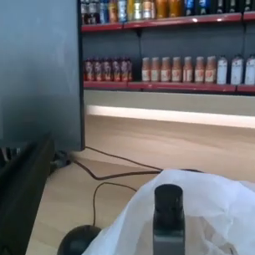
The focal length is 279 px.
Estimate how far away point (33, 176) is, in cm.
9.7
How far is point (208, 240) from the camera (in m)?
0.407
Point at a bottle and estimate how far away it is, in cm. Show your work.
Position in the image: (168, 238)
Edge pixels: (153, 236), (184, 236)
Size in pixels = 184 - 153 = 31 px
Real size: about 3.3 cm
Depth = focal length * real size / size in pixels = 279 * 3.3 / 31 = 29.7 cm
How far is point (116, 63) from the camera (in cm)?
195.7
